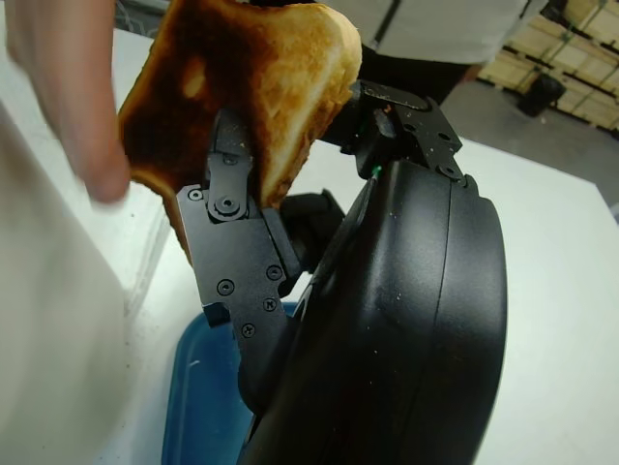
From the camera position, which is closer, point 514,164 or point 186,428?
point 186,428

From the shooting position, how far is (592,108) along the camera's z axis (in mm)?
2277

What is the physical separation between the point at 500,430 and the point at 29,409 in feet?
0.935

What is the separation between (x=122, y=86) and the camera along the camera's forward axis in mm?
309

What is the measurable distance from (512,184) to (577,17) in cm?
249.9

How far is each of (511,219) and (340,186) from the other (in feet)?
0.744

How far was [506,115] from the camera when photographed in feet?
6.815

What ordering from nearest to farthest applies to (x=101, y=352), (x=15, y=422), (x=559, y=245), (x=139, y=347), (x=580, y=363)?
(x=15, y=422) < (x=101, y=352) < (x=139, y=347) < (x=580, y=363) < (x=559, y=245)

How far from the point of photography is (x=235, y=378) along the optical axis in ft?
0.569

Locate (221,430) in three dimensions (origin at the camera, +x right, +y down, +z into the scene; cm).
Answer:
(-4.2, 11.1, 15.8)

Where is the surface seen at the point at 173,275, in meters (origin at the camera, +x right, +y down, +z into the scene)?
(-0.089, 0.034, 0.206)

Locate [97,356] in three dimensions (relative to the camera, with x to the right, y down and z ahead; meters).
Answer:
(-0.094, 0.060, 0.135)

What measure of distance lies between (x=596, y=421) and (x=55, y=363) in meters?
0.392

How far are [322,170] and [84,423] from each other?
0.275 meters

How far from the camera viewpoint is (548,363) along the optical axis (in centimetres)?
25.9

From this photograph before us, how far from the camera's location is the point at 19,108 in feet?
0.847

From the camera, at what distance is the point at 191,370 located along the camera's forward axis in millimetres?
169

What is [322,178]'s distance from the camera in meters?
0.317

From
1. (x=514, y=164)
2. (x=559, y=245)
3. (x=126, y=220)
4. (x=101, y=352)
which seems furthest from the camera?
(x=514, y=164)

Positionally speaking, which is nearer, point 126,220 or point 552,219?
point 126,220

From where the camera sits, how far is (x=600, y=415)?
244 mm

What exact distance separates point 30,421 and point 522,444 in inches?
11.90
